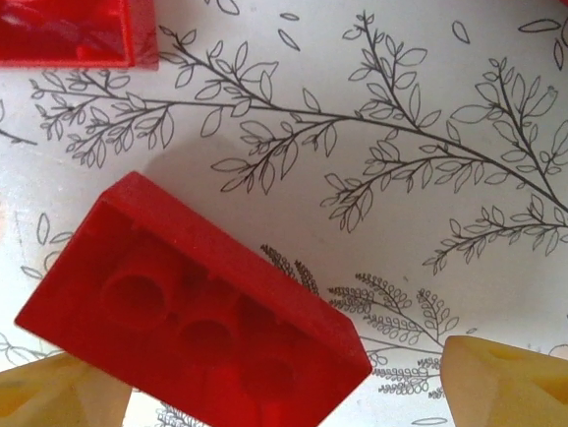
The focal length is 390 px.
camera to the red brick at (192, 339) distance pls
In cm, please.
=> 7.8 cm
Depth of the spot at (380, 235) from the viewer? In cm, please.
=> 9.6 cm
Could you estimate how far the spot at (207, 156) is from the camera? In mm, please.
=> 86 mm
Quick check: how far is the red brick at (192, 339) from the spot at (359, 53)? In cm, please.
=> 6.9 cm
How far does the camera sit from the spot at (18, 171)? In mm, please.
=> 83 mm
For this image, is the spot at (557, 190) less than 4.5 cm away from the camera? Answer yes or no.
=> no
